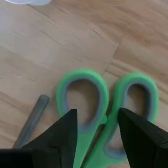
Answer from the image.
- left/right + up/down from the gripper axis to the grey pen near (30, 120)
(Unit: centimeters) Roughly is fine. Reply in plain English.
- You'd go 5 centimetres to the left and 1 centimetre down.
- How far forward, along the gripper's axis, is the green-handled scissors near (107, 114) from the tips of the jaws? (Unit: centimeters) Roughly is fine. Reply in plain English.
- 1 centimetre ahead.
